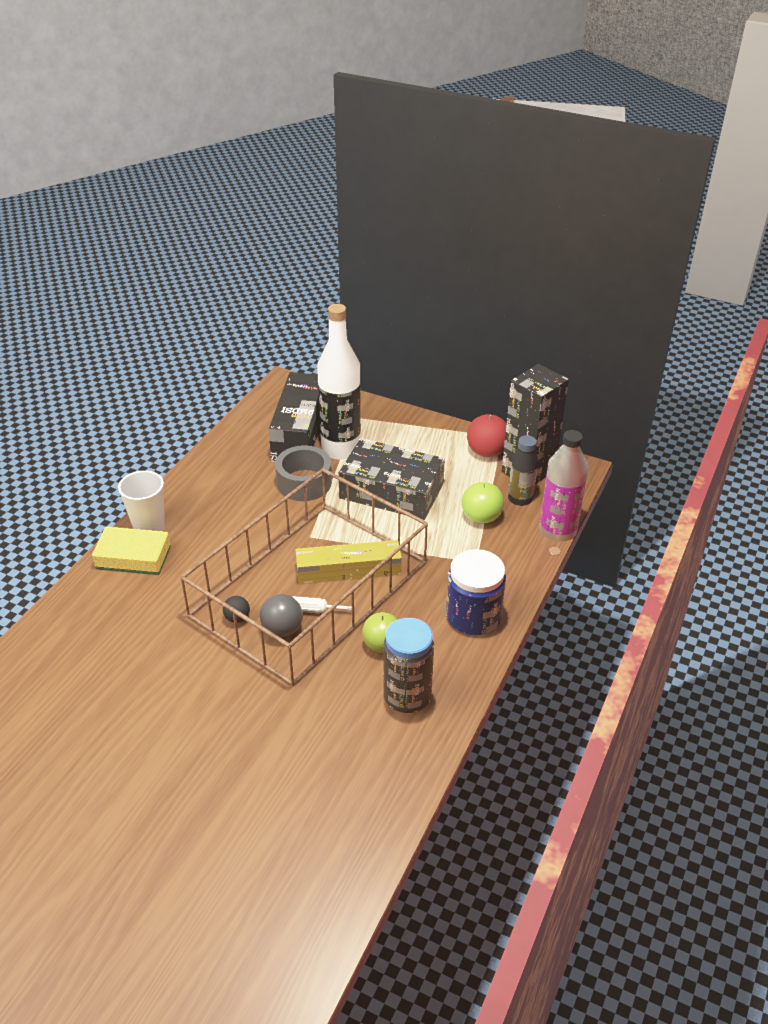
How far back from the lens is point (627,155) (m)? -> 1.87 meters
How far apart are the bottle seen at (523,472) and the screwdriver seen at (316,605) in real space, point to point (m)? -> 0.44 meters
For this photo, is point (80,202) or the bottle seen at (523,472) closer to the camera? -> The bottle seen at (523,472)
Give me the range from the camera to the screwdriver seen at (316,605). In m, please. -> 1.61 meters
